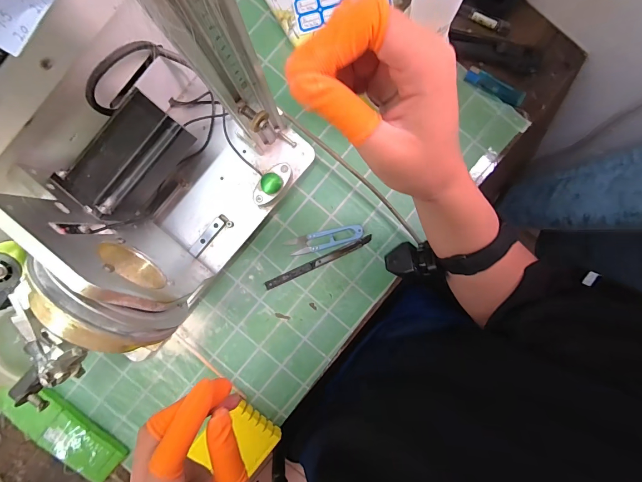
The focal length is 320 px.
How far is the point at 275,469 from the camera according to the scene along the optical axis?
1.865ft

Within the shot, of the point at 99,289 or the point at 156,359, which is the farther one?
the point at 156,359

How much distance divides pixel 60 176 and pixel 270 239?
0.22m

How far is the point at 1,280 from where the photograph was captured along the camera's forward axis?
0.23 m

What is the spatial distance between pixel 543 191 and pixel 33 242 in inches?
26.57

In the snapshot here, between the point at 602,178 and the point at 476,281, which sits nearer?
the point at 476,281

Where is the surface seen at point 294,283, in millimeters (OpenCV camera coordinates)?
(-35, 55, 419)

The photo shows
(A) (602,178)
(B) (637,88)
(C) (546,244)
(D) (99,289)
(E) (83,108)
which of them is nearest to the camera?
(D) (99,289)

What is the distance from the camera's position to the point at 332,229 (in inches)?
16.27

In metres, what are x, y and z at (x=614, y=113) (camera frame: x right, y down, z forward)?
(0.375, -0.162, 0.410)

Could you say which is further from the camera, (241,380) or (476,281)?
(241,380)

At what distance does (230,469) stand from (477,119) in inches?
17.79

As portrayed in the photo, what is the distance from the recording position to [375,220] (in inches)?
16.18

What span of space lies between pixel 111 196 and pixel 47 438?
0.36 meters

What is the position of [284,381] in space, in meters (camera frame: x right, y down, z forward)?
(-0.048, 0.187, 0.426)

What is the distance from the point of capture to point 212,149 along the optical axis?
39.5 cm

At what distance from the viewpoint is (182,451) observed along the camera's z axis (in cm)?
21.3

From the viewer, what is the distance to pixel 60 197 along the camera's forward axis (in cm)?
27.4

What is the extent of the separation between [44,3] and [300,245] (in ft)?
0.99

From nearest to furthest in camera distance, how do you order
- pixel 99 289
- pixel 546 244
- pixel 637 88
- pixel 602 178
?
pixel 99 289 → pixel 637 88 → pixel 602 178 → pixel 546 244

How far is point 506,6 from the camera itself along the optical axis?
0.40 m

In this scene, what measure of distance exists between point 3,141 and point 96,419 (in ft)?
1.25

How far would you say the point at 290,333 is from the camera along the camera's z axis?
1.383 feet
